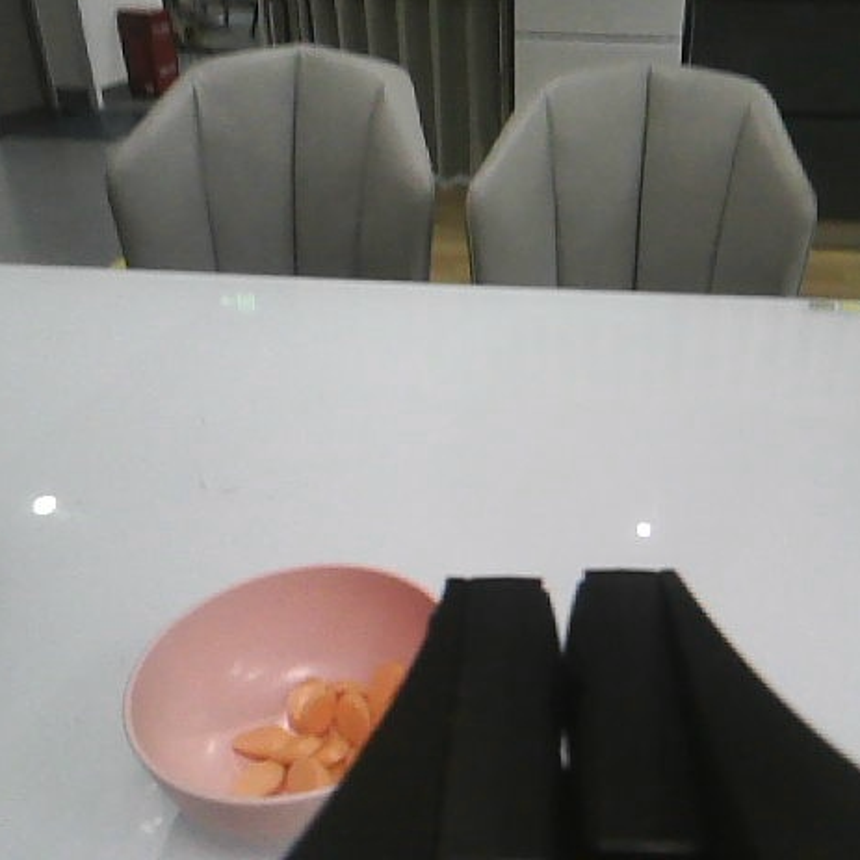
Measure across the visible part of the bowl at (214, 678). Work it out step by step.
Physical span ~ 13.0 cm
Edge pixels: (182, 812), (334, 565)
Apparent span = sqrt((334 - 182)**2 + (812 - 565)**2) = 290 px
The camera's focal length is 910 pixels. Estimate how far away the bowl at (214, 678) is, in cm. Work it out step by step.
Depth = focal length * physical span / apparent span = 910 * 13.0 / 290 = 40.8 cm
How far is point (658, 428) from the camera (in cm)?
67.9
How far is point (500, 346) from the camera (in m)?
0.806
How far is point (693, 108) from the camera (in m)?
1.301
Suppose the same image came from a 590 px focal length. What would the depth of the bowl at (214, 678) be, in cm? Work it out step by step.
Depth = focal length * physical span / apparent span = 590 * 13.0 / 290 = 26.4 cm
